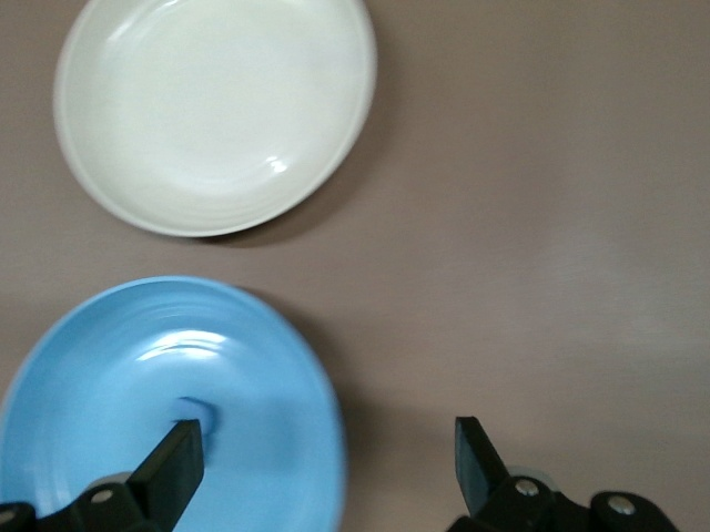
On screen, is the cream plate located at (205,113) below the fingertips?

No

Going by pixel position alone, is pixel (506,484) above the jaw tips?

No

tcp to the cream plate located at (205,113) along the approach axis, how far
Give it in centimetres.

Around 13.2 cm

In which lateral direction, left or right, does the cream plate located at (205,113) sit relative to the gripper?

Left

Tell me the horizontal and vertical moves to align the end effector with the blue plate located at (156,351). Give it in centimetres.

Left 10.6 cm; up 0.0 cm

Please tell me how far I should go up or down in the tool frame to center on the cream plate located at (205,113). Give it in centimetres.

Up 14.6 cm

